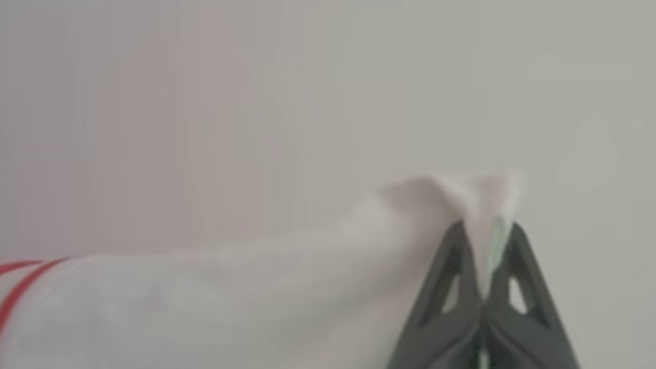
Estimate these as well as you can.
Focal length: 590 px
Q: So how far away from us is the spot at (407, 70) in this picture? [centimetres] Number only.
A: 26.9
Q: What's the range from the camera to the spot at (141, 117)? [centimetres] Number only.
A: 27.3
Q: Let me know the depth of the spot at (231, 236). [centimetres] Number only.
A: 26.8
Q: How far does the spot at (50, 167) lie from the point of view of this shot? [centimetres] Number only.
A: 27.7
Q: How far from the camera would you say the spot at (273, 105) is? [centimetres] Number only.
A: 26.9
